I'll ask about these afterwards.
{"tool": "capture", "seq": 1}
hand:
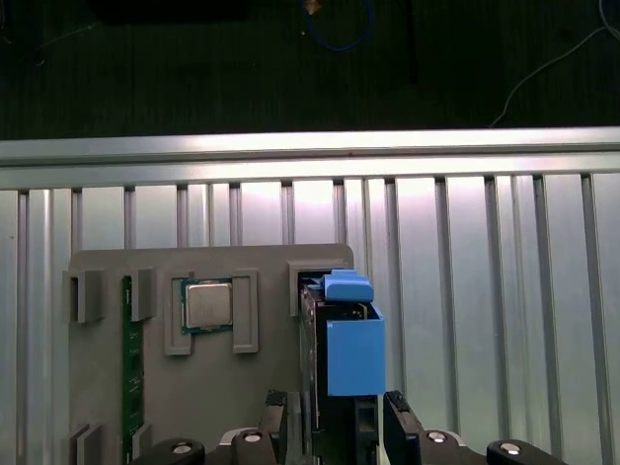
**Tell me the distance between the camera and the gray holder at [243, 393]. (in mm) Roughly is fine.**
277

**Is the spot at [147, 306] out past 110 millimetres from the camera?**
Yes

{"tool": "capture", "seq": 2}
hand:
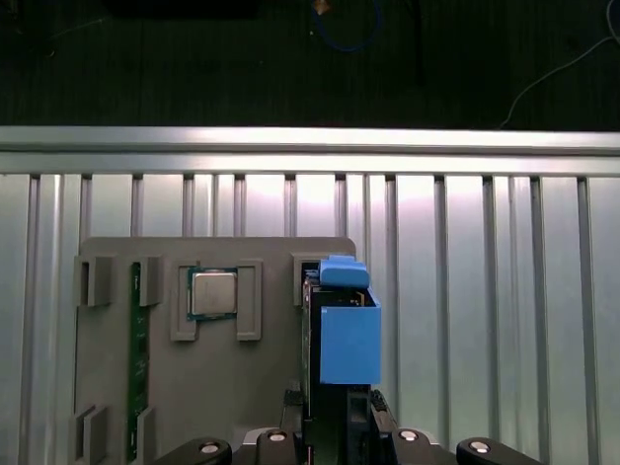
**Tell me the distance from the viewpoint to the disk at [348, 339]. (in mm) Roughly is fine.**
125

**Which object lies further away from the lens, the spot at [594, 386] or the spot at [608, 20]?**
spot at [608, 20]

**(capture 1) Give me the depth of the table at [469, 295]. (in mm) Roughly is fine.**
295

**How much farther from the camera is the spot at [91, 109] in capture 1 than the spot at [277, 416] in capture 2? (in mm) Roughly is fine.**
801

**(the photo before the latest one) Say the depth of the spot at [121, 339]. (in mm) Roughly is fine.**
276

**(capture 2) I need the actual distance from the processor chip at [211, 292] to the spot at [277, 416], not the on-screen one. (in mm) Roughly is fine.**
104

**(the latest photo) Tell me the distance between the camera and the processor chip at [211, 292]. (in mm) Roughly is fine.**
281

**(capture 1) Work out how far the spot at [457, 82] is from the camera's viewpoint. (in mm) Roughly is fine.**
1124

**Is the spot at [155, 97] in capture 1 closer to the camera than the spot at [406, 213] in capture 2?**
No

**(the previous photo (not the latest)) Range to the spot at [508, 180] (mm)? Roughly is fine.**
304

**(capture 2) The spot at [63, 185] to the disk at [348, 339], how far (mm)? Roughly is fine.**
277

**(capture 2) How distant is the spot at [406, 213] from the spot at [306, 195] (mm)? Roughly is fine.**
80

